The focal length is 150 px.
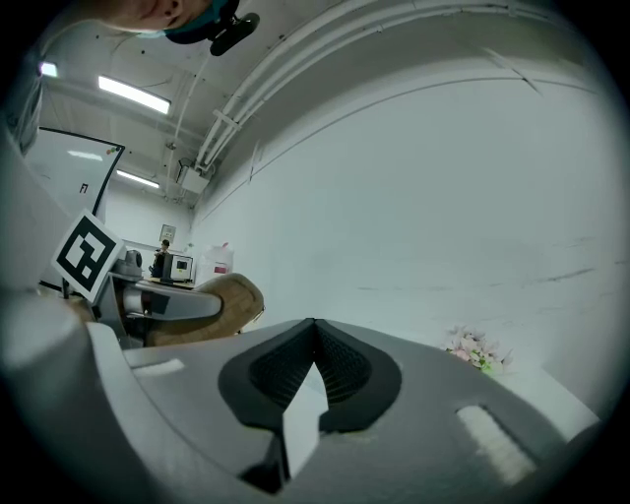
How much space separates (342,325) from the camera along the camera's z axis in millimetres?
97

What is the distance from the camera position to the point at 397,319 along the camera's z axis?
17.87 inches

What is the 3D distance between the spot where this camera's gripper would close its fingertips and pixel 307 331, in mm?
11

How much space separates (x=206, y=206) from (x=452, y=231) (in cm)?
387.5

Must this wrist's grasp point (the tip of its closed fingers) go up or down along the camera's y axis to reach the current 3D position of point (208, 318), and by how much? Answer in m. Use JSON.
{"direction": "down", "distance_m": 0.025}

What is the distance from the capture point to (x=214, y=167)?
2.427m

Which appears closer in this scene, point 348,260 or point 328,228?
point 348,260

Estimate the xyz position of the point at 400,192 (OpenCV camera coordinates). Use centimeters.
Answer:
(33.7, -22.8, 52.4)

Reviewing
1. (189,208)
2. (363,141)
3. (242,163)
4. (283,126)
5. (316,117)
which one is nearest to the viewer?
(363,141)

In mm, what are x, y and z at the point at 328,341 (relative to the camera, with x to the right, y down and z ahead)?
(9, 60, 89)

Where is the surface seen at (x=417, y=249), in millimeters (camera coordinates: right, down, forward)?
(356, -1, 458)

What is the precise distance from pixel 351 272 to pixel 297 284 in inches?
12.07

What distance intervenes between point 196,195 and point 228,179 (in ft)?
8.525

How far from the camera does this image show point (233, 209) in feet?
5.155

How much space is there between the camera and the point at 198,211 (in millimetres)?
3515

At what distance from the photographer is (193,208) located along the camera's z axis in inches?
164.81

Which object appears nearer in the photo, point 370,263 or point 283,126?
point 370,263

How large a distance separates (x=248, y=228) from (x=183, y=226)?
4.743 metres

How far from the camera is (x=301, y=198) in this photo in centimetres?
86.8

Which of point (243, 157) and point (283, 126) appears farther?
point (243, 157)

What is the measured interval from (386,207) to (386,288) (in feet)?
1.042

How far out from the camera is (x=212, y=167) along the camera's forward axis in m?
2.415

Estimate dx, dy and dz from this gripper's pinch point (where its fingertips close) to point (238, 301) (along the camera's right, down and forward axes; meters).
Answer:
(-0.089, 0.012, 0.063)

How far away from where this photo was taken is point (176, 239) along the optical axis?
381.7 cm

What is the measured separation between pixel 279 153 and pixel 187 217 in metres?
4.949

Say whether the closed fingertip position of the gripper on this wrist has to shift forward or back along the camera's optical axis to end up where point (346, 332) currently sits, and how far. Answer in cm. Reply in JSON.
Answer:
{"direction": "back", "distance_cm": 1.8}

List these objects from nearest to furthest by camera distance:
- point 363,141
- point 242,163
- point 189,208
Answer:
1. point 363,141
2. point 242,163
3. point 189,208
